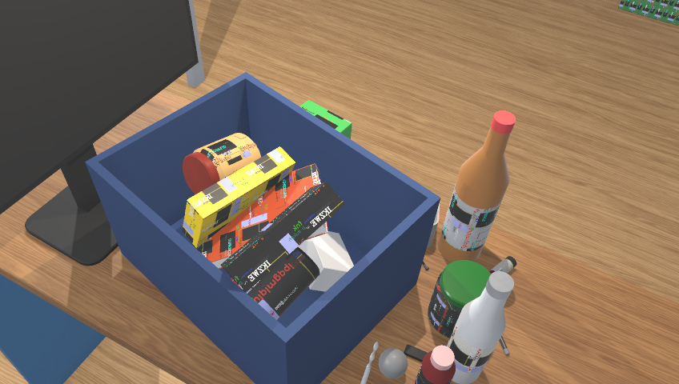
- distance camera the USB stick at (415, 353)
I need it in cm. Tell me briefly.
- 85.6 cm, roughly.
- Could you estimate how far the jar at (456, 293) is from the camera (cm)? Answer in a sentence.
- Its depth is about 82.0 cm.
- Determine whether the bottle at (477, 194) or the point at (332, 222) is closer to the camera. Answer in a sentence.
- I'd say the bottle at (477, 194).
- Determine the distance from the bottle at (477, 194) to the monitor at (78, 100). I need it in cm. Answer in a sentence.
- I get 62.1 cm.
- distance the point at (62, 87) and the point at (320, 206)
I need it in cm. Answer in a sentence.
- I get 43.6 cm.
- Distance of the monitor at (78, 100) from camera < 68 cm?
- no
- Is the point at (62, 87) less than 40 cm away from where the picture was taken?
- no
